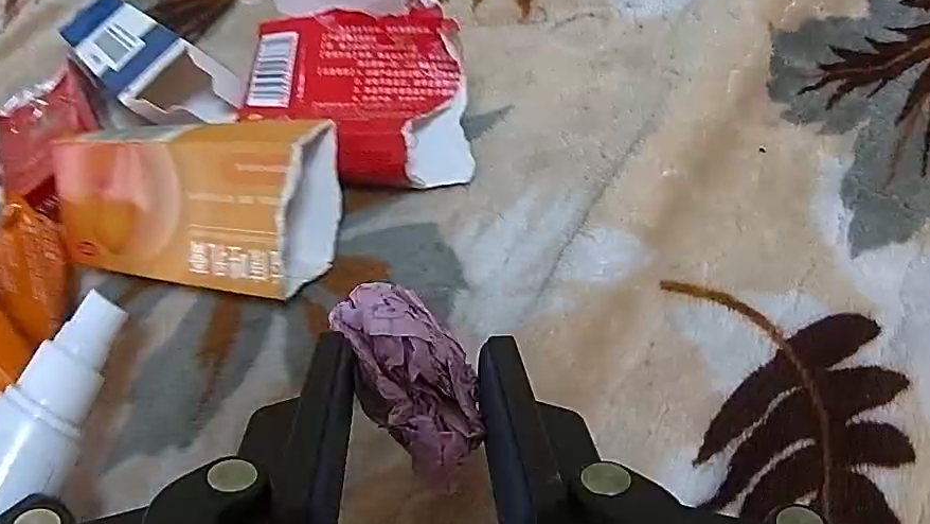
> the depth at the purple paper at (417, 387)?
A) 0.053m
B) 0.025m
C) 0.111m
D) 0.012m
C) 0.111m
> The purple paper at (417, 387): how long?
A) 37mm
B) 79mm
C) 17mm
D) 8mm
A) 37mm
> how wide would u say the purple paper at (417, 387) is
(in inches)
0.8in.
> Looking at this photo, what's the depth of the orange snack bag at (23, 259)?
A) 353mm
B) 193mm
B) 193mm
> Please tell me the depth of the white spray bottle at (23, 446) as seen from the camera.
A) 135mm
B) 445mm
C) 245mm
A) 135mm
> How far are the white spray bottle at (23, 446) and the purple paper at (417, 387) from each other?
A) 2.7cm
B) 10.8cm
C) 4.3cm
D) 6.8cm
B) 10.8cm
